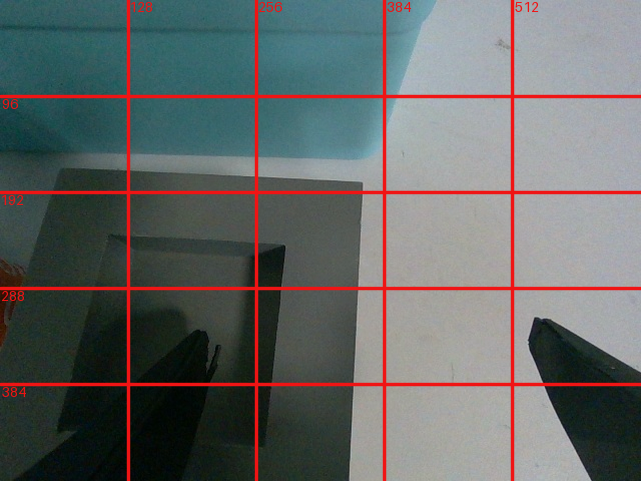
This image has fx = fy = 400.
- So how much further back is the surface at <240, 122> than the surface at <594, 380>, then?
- 9.7cm
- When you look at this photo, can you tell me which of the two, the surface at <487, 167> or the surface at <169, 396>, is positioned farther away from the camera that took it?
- the surface at <487, 167>
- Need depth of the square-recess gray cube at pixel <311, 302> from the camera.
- 10.7cm
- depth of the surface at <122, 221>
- 11.6cm
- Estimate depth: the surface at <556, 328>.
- 9.2cm
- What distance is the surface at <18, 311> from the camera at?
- 10.8cm
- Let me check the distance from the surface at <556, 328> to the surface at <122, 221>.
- 11.8cm
